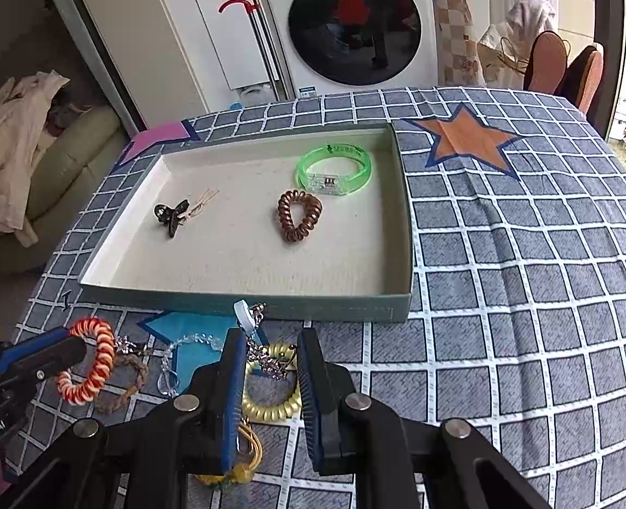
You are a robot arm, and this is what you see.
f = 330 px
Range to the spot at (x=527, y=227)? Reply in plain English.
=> 256mm or so.
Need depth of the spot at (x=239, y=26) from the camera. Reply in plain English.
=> 1043mm.
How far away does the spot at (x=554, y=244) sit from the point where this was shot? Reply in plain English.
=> Close to 239mm.
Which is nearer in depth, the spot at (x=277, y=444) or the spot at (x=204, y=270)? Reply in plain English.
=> That would be the spot at (x=277, y=444).
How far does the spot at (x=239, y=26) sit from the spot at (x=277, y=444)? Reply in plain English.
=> 1339mm or so.
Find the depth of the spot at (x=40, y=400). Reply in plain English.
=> It's 218mm away.
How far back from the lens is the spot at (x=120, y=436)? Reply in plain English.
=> That's 60mm.
